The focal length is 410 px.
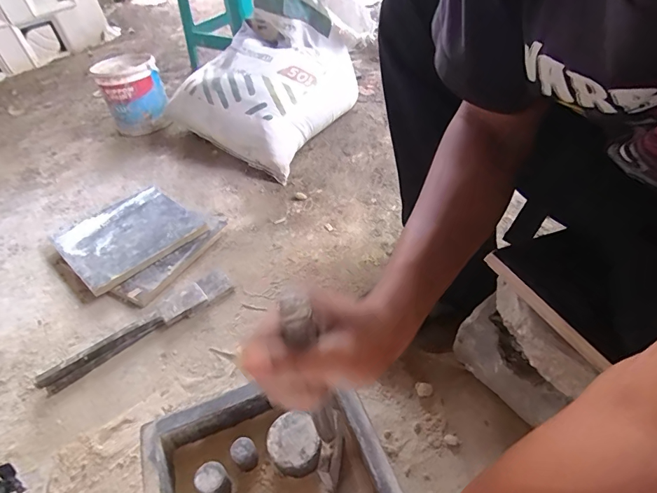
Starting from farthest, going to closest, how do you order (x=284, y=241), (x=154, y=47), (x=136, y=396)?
(x=154, y=47)
(x=284, y=241)
(x=136, y=396)

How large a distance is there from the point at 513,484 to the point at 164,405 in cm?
52.7

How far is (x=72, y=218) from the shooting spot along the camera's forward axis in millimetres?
945

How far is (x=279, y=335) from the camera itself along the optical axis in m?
0.23

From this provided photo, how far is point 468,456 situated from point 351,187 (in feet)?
1.99

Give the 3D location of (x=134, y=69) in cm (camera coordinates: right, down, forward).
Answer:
(-55.4, -50.4, 115.5)

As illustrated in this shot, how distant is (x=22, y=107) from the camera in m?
1.46

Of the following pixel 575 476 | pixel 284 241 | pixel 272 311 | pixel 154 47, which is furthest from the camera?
pixel 154 47

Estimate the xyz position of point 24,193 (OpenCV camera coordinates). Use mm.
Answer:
(-778, -136, 1039)

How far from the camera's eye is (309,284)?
74.8 cm

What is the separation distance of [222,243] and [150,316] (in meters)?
0.22

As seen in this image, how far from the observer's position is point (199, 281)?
0.76m

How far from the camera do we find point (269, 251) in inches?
32.13

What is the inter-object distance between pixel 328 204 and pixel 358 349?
686 millimetres

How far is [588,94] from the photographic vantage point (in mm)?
250

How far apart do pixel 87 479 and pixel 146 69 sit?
3.461ft

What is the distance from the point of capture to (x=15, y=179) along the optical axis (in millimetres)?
1086

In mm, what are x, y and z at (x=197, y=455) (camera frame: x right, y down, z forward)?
(-151, 241, 468)

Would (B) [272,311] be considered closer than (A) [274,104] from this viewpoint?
Yes

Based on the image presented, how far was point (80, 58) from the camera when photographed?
5.893ft

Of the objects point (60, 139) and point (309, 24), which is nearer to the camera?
point (309, 24)

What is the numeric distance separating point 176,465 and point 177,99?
90.5 centimetres
